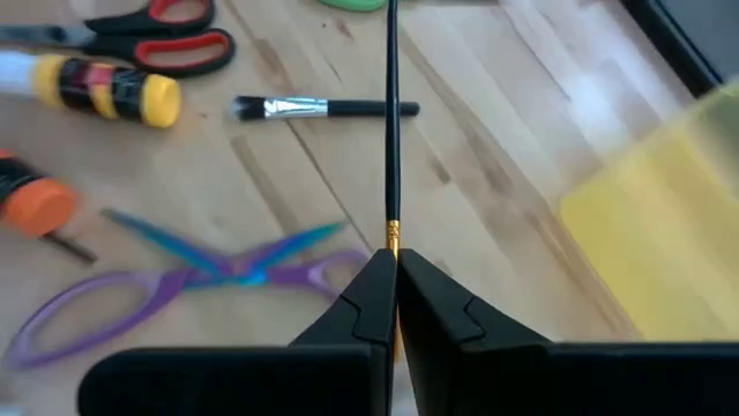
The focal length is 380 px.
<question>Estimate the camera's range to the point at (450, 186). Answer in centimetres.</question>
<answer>29.6 centimetres.</answer>
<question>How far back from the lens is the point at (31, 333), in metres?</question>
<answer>0.218 metres.</answer>
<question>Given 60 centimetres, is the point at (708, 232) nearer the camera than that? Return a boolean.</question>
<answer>True</answer>
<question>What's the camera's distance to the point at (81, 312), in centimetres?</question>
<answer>22.8 centimetres.</answer>
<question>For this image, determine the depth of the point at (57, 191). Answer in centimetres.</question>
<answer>22.0 centimetres.</answer>
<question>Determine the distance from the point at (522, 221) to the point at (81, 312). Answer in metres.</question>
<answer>0.311 metres.</answer>
